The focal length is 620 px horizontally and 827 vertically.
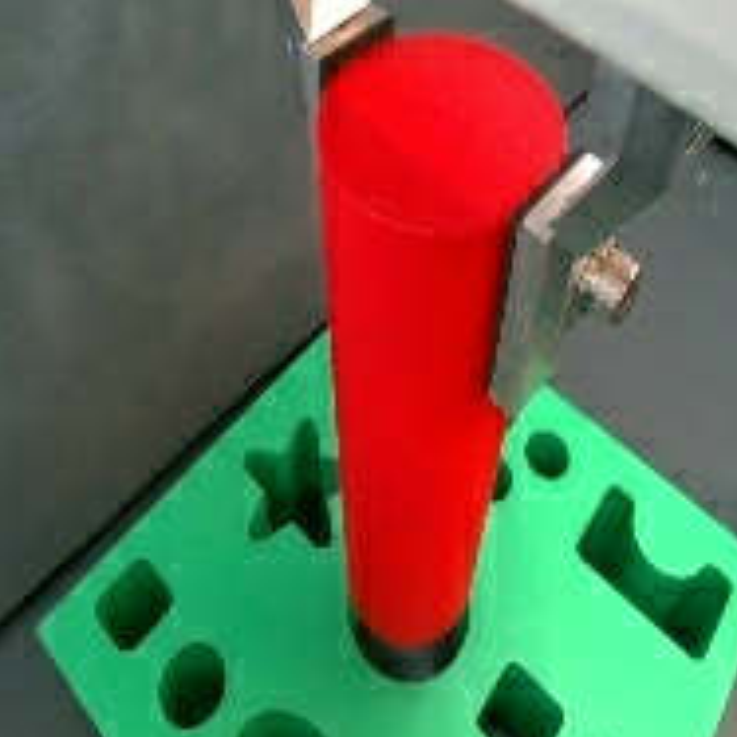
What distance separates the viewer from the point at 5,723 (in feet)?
0.94

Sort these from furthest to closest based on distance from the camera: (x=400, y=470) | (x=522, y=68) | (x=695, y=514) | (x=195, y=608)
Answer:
(x=695, y=514) > (x=195, y=608) > (x=400, y=470) > (x=522, y=68)

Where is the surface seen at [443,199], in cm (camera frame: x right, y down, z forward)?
(1.4, -2.3, 11.4)

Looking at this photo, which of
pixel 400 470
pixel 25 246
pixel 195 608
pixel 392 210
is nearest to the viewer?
pixel 392 210

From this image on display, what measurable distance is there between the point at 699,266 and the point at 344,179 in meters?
0.41

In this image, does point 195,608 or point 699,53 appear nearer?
point 699,53

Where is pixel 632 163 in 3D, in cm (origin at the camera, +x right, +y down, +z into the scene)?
(4.3, -2.5, 10.0)

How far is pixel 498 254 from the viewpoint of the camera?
115mm

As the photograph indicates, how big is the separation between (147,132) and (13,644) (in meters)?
0.21

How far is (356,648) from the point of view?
25.1cm

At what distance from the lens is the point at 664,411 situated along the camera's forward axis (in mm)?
376

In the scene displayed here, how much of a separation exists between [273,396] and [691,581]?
210mm

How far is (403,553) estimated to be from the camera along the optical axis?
0.18 metres

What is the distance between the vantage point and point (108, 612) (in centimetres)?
26.8

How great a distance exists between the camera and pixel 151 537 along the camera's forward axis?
27.7 cm

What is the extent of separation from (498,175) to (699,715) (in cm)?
20.7

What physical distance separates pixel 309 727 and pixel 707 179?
0.46 meters

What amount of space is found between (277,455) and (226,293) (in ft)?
0.31

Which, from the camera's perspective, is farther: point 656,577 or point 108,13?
point 108,13

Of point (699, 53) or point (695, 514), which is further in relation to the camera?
point (695, 514)

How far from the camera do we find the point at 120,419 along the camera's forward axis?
32.8 centimetres

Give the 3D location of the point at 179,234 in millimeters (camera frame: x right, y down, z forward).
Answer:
(-104, -55, 346)

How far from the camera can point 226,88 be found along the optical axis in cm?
36.2
